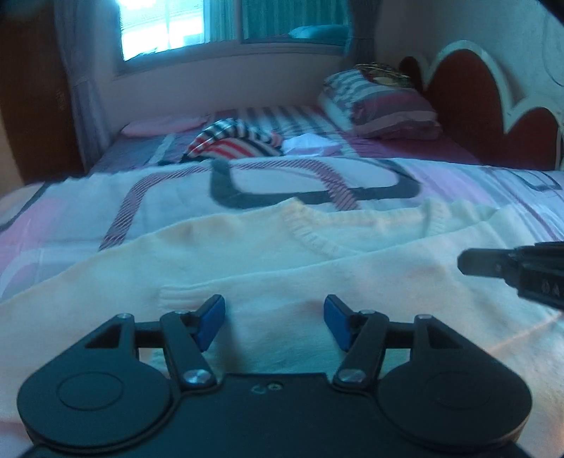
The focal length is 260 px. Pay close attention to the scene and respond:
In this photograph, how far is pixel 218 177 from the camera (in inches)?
11.67

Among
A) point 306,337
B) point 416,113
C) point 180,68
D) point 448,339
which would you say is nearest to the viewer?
point 448,339

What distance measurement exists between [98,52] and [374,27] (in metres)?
1.876

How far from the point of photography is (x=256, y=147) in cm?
71.2

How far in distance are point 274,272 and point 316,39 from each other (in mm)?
1970

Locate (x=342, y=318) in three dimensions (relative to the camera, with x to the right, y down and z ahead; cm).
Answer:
(3.1, 3.7, 11.6)

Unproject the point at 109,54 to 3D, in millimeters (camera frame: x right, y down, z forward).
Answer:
(-1117, -1245, 1162)

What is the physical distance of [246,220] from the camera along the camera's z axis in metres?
0.228

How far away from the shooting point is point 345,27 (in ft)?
4.712

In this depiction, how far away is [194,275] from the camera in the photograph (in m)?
0.190

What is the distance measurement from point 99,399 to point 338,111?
146.5 centimetres

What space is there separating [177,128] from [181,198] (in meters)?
1.257

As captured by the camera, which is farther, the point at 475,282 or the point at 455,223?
the point at 455,223

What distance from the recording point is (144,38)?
1.279m

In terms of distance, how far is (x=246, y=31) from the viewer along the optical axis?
1.341 metres

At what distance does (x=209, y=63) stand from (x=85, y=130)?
36.71 inches

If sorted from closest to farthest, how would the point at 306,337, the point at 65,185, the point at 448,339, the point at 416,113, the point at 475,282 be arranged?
the point at 448,339
the point at 306,337
the point at 475,282
the point at 65,185
the point at 416,113

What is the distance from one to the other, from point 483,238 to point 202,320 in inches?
10.44

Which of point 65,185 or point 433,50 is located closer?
point 65,185

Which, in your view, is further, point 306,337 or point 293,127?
point 293,127

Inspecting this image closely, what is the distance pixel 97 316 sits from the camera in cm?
15.3

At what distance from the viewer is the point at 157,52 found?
1271 mm

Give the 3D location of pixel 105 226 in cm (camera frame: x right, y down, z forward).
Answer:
(-17.9, -1.5, 23.5)
